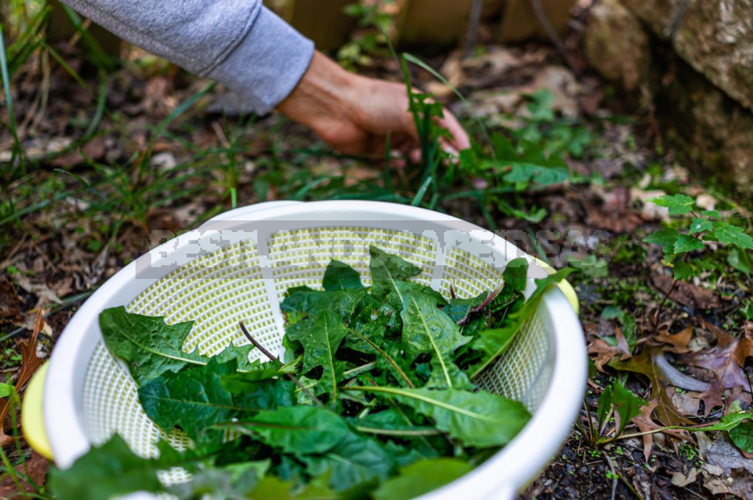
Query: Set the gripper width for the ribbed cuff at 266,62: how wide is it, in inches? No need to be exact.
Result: I'd put it at 3 in.
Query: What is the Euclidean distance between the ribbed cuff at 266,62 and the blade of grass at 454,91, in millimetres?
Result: Around 187 mm, point to point.
